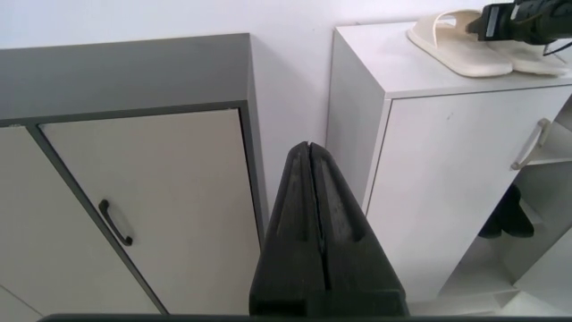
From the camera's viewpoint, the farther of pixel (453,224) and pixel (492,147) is pixel (453,224).
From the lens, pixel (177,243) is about forty-five centimetres away.
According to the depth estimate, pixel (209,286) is fifty-four centimetres from the camera.
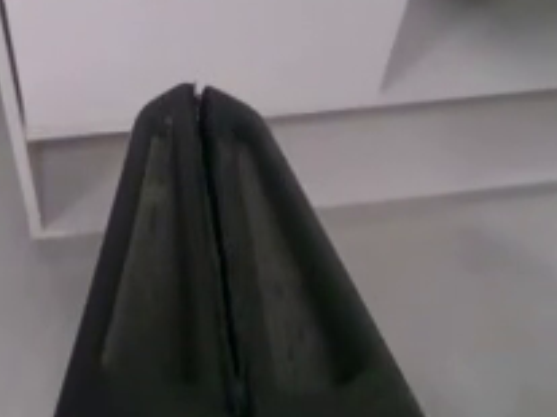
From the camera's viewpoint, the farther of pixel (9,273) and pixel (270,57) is pixel (9,273).
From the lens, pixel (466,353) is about sixty-one centimetres away.
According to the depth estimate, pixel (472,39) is fifty-eight centimetres from the camera.
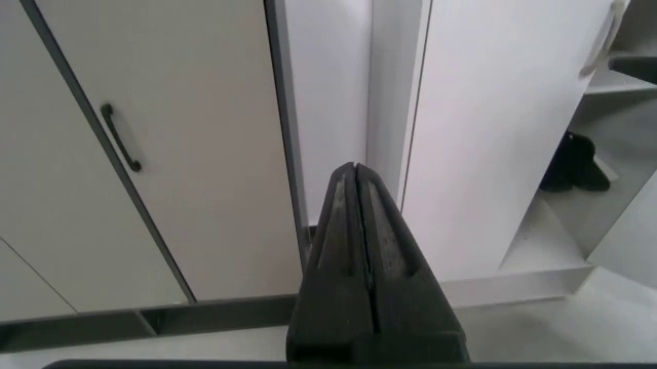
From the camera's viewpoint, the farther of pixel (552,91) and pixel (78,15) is pixel (552,91).
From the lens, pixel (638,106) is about fifty-six centimetres away.
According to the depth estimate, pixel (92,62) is thirty-four centimetres from the camera.
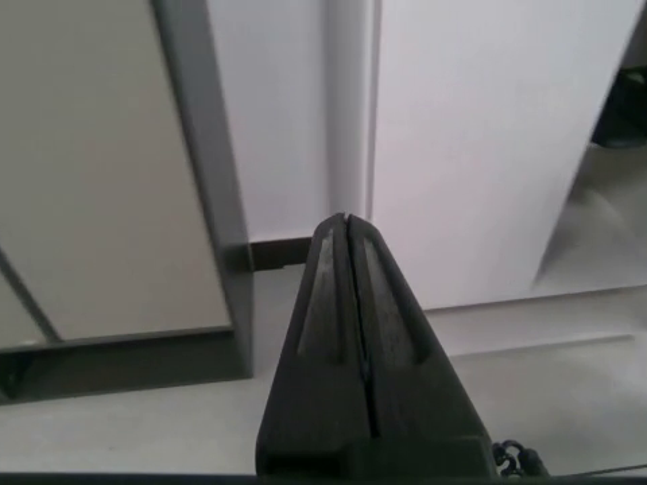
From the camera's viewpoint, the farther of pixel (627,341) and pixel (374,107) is pixel (627,341).
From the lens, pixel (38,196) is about thirty-nine centimetres away.
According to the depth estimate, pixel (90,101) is thirty-five centimetres from the camera.
